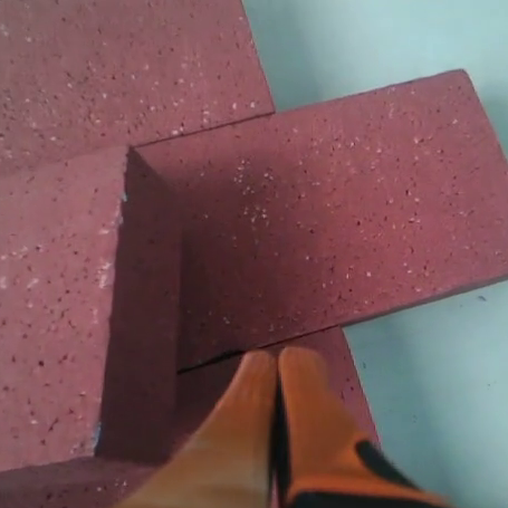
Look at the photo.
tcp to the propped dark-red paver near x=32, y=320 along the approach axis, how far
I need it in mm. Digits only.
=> 68
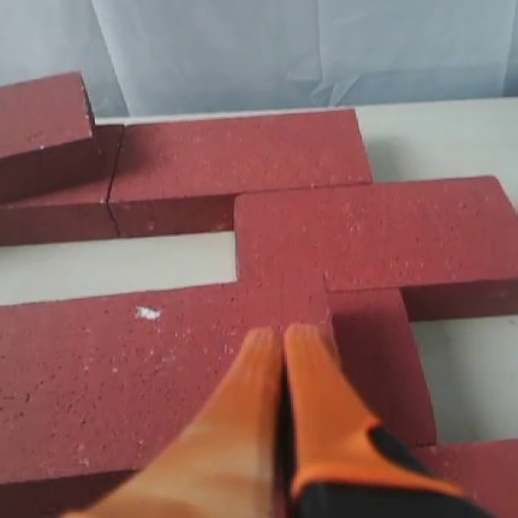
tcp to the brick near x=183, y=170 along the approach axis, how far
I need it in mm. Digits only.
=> 432
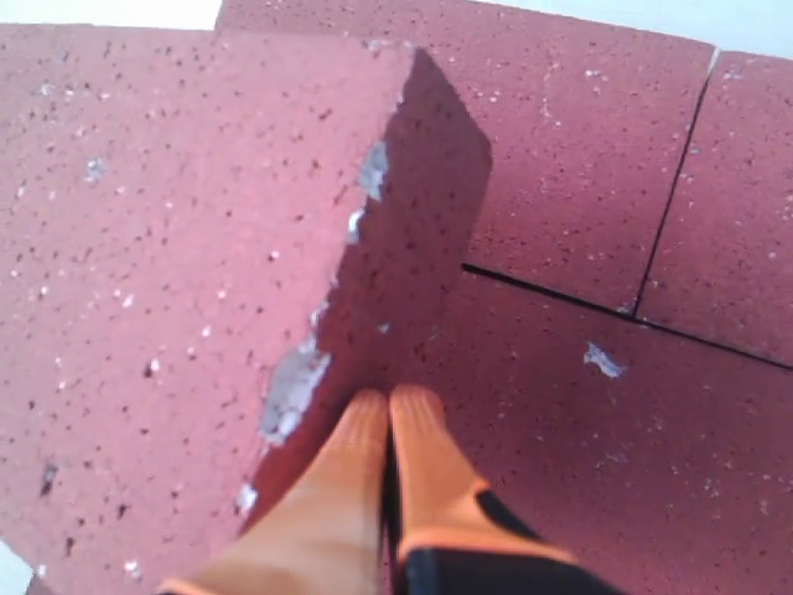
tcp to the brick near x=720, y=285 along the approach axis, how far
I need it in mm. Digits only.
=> 123
